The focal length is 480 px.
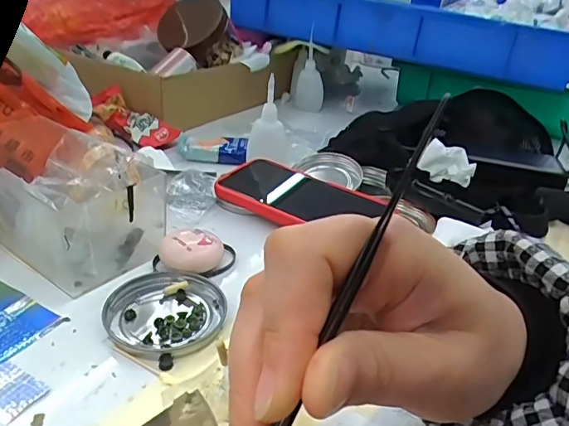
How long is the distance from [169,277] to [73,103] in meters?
0.241

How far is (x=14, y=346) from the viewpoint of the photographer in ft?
0.956

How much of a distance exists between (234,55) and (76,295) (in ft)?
1.519

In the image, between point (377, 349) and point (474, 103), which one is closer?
point (377, 349)

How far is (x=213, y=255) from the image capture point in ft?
1.210

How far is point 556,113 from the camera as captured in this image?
0.690m

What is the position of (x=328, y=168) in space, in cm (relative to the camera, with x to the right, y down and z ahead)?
(4.9, -4.9, 52.5)

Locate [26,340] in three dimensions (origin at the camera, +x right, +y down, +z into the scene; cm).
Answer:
(-16.1, 7.9, 29.6)

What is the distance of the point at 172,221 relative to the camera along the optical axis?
16.90 inches

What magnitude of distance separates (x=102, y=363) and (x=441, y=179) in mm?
380

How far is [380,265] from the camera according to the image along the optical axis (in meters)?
0.135

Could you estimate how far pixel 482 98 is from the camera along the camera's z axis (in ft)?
1.945

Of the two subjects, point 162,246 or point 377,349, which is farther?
point 162,246

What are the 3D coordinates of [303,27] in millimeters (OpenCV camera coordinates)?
(31, -295, 756)

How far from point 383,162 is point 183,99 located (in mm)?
285

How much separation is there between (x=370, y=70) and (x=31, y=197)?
964 mm

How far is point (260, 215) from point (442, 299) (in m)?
0.305

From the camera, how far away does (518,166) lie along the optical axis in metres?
0.513

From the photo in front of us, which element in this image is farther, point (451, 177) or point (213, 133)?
point (213, 133)

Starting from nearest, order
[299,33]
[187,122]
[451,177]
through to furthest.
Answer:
[451,177], [187,122], [299,33]

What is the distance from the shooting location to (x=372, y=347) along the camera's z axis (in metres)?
0.128

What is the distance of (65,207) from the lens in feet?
1.146

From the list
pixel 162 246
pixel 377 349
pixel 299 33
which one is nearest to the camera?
pixel 377 349
